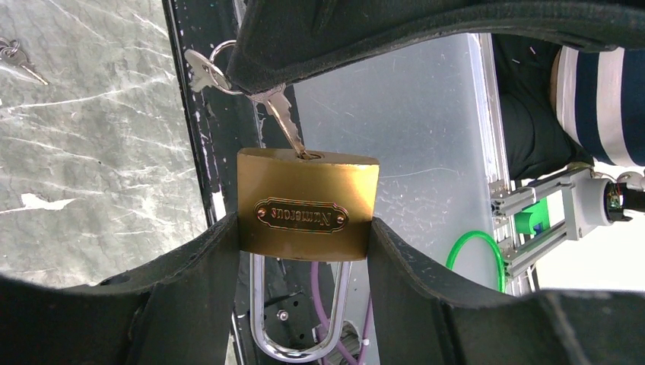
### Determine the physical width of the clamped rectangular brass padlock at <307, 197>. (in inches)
2.2 in

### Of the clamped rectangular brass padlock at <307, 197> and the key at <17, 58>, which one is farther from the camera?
The key

